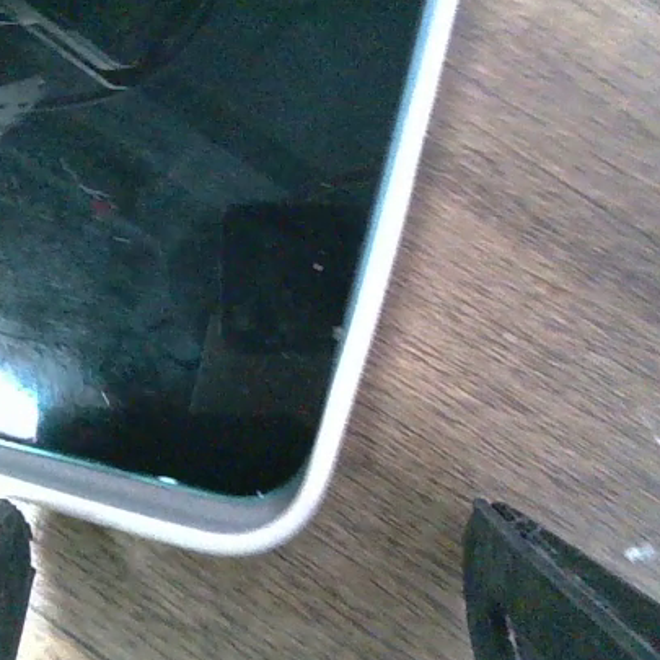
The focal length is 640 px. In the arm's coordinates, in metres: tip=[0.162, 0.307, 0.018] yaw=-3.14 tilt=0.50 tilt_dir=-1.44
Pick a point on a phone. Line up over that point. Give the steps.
Phone: at (162, 124)
Going straight down, the gripper lands at: (246, 542)
Gap right in the image ≈ -0.012 m
Gap up in the image ≈ 0.062 m
Image right, in the arm's axes = (cos(yaw), sin(yaw)) = (cos(-3.14), sin(-3.14)) = (-1.000, -0.002)
Image up, in the arm's axes = (-sin(yaw), cos(yaw)) = (0.002, -1.000)
Move = gap right · image right + gap up · image up = -0.012 · (-1.000, -0.002) + 0.062 · (0.002, -1.000) = (0.012, -0.062) m
Target = tip + move = (0.162, 0.307) + (0.012, -0.062) = (0.174, 0.245) m
Length of the move = √(0.012² + (-0.062)²) = 0.063 m
Already lined up (within 0.02 m)? 0.063 ≥ 0.02, so no
